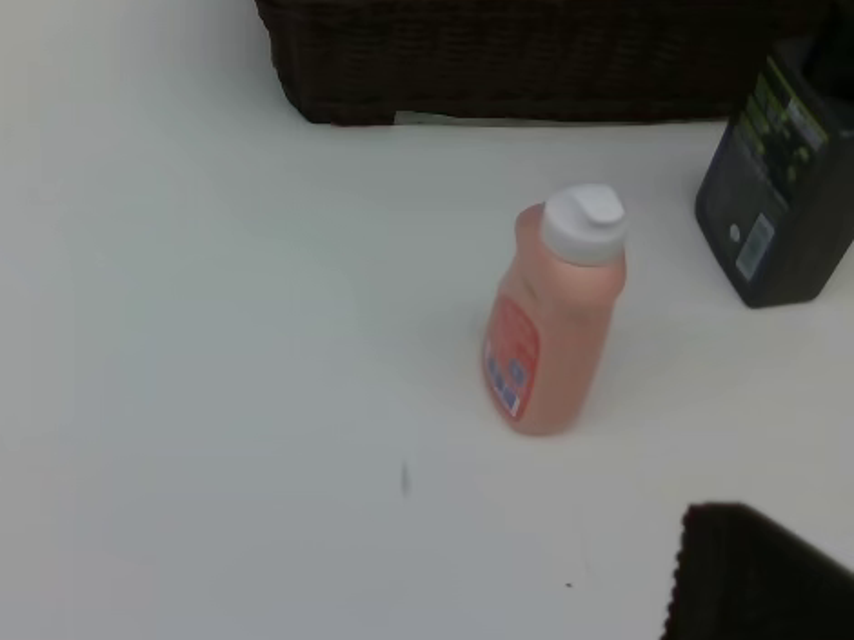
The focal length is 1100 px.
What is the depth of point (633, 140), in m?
0.56
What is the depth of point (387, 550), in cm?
40.8
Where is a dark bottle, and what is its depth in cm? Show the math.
Pixel: (776, 182)
Edge pixels: (774, 51), (774, 306)
Apparent span = 306 − 51 = 255 px
Real span ≈ 11.0 cm
Distance = focal length × real span / apparent span = 1100 × 11.0 / 255 = 47.5 cm
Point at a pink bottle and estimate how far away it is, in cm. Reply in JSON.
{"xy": [555, 315], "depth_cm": 38.9}
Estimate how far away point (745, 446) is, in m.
0.44
